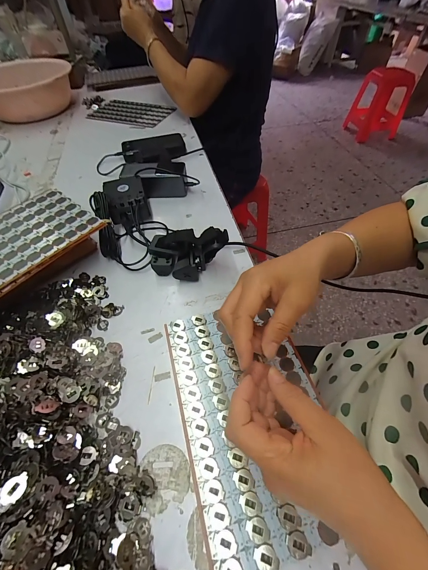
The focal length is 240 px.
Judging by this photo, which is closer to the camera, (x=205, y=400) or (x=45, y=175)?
(x=205, y=400)

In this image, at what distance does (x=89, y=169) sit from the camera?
602mm

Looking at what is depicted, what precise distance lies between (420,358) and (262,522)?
0.674 feet

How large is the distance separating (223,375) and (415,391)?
0.187 meters

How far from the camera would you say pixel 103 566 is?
0.206m

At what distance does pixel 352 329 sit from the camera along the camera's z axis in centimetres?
112.1

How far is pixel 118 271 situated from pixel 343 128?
2694 millimetres

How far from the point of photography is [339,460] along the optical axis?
6.70 inches

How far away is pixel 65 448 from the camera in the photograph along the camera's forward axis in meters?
0.240

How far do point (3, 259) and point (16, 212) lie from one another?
0.353 feet

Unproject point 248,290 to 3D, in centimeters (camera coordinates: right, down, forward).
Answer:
(3.2, 0.5, 22.5)

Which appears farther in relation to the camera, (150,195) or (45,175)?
(45,175)

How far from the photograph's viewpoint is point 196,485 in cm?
23.8

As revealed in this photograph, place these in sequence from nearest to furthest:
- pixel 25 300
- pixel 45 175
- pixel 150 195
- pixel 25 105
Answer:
pixel 25 300, pixel 150 195, pixel 45 175, pixel 25 105

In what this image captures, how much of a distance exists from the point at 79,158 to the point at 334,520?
814 millimetres

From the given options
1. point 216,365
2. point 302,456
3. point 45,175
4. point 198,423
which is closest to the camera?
point 302,456

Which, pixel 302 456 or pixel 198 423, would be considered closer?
pixel 302 456

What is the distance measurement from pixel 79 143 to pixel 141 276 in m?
0.556

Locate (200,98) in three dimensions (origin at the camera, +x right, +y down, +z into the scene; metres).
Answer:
(-0.042, -0.563, 0.735)

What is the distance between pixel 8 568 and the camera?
17.8cm

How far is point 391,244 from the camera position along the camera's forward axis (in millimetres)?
310

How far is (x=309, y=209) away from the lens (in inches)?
63.98

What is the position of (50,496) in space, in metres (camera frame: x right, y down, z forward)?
(-0.145, 0.188, 0.215)
